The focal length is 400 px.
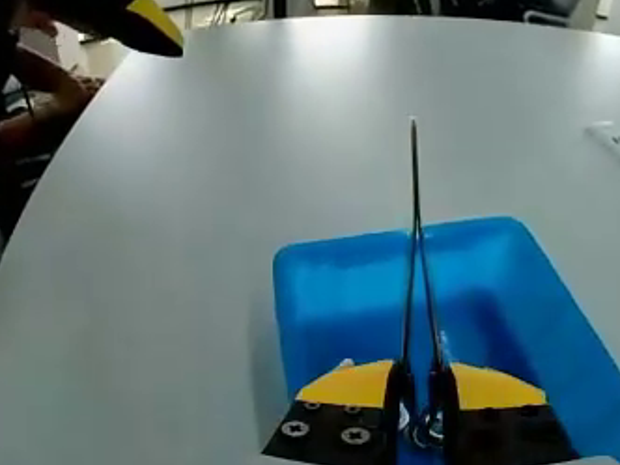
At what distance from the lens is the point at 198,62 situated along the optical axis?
0.496 m

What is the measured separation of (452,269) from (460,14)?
2.253 metres

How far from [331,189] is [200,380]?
162 millimetres

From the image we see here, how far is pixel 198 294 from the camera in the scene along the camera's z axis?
22.6cm

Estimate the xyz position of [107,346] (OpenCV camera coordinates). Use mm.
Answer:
(-121, 66, 201)

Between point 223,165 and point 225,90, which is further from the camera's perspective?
point 225,90

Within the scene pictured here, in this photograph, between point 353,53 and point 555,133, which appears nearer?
point 555,133

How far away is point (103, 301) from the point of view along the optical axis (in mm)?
223

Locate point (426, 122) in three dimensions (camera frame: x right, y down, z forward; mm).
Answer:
(108, -104, 350)

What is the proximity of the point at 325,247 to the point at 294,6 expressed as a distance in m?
2.372

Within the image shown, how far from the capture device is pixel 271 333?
0.670 feet

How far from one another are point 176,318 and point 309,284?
8.7 cm

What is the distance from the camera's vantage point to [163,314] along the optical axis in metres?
0.216

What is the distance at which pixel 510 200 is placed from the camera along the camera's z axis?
0.864 feet

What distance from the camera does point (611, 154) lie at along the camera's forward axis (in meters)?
0.299

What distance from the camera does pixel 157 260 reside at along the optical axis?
0.806ft

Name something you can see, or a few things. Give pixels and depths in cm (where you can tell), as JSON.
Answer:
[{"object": "tweezers", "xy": [413, 226]}, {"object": "container", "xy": [331, 290], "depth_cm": 18.7}]

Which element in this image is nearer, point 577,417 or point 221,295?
point 577,417
